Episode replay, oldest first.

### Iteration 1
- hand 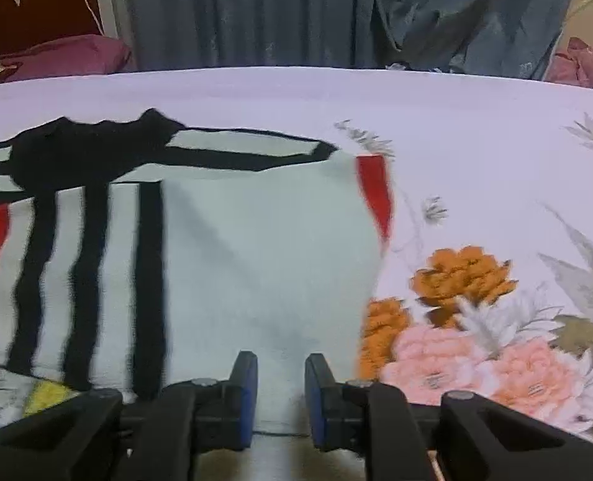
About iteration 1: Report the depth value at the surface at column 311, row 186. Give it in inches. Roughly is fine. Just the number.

12

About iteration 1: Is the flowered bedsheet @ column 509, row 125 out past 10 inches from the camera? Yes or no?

Yes


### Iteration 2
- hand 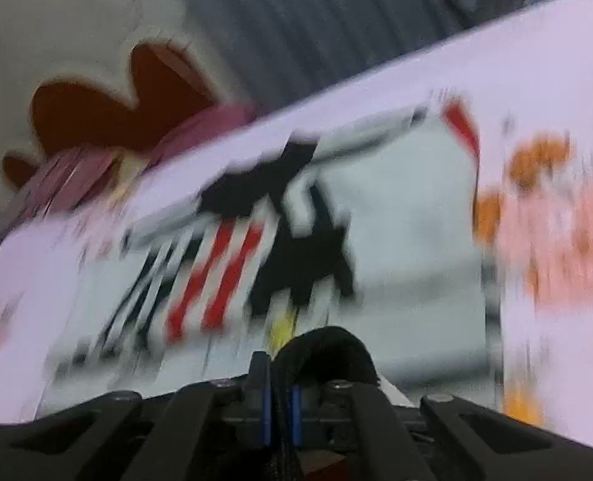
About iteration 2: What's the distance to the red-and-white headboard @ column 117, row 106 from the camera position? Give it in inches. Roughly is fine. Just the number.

73

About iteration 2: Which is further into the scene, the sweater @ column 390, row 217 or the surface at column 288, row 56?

surface at column 288, row 56

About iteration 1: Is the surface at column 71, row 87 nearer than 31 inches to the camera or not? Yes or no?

Yes

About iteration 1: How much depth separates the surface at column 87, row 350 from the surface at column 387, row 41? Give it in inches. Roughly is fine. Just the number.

45

